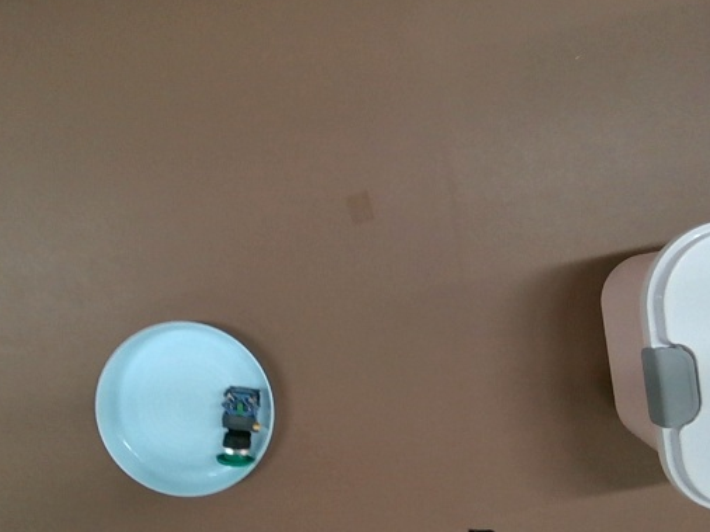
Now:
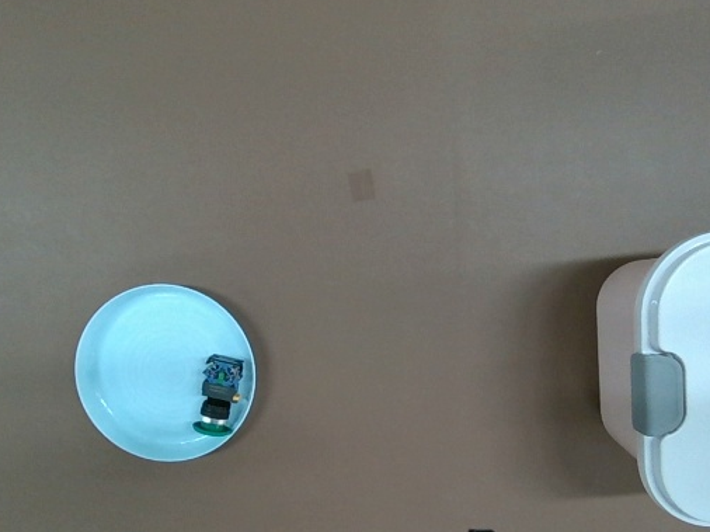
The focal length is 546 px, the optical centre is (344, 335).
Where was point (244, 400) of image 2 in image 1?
[265, 429]
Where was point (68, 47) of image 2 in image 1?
[64, 102]
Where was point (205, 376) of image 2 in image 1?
[224, 409]
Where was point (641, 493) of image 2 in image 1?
[665, 483]
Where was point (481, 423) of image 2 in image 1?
[499, 428]
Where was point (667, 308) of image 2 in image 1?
[672, 301]
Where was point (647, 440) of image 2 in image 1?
[666, 431]
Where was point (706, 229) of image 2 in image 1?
[703, 220]
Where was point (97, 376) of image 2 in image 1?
[118, 418]
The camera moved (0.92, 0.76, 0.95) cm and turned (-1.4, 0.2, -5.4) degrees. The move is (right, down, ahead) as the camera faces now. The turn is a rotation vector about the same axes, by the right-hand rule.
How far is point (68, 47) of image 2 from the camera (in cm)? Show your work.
In image 1: (64, 102)
Lens distortion: small
Without the rotation = (64, 102) rotated by (1.4, -0.2, 5.4) degrees = (82, 60)
Shift in x = 82 − 68 = 14 px
Pixels from centre = 82 − 344 = -262 px
Depth = (focal length × move right − pixels from centre × move ahead) ÷ shift = (546 × 0.92 − (-262) × 0.95) ÷ 14 = (502.32 − (-248.9)) ÷ 14 = 751.22 ÷ 14 = 53.7 cm
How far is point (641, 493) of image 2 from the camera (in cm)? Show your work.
In image 1: (665, 483)
Lens distortion: small
Without the rotation = (665, 483) rotated by (1.4, -0.2, 5.4) degrees = (646, 498)
Shift in x = 646 − 641 = 5 px, too small to triangulate
Depth ≈ 58.9 cm
